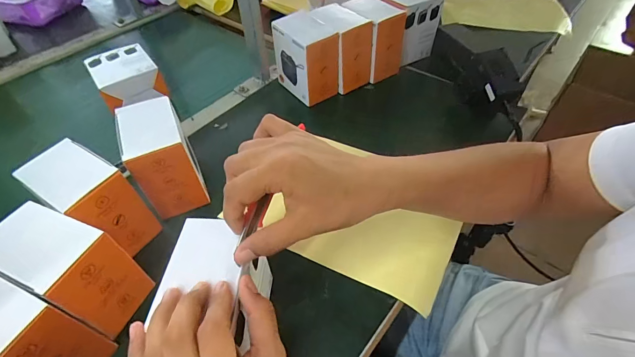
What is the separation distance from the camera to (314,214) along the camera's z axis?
0.836 feet

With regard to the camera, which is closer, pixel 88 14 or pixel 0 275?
pixel 0 275

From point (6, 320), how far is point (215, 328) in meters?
0.17

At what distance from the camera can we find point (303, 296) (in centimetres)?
36.1

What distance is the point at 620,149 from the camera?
27.6 centimetres

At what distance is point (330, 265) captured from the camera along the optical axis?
384 mm

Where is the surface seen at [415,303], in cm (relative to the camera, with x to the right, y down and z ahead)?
(10.5, 13.3, 35.9)

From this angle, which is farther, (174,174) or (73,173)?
(174,174)

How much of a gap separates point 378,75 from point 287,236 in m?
0.45

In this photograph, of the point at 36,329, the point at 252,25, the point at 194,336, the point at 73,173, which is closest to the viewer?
the point at 194,336

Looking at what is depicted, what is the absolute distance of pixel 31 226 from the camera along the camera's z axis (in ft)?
1.00

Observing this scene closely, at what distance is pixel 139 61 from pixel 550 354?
665 mm

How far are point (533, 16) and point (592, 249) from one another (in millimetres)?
778

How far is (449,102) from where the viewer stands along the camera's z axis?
56.2 centimetres

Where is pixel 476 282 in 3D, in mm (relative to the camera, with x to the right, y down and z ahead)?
(245, 160, 521)

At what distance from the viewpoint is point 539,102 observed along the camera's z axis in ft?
5.34

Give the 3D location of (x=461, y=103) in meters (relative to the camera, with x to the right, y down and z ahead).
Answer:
(0.233, -0.121, 0.546)

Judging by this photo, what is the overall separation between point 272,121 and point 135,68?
0.39 meters

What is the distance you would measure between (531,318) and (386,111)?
1.216ft

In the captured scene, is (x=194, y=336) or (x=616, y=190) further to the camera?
(x=616, y=190)

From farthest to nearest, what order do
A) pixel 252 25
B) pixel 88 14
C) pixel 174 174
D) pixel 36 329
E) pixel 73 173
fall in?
1. pixel 88 14
2. pixel 252 25
3. pixel 174 174
4. pixel 73 173
5. pixel 36 329

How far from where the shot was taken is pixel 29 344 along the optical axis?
0.822 feet

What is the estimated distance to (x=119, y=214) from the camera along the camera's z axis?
0.37 meters
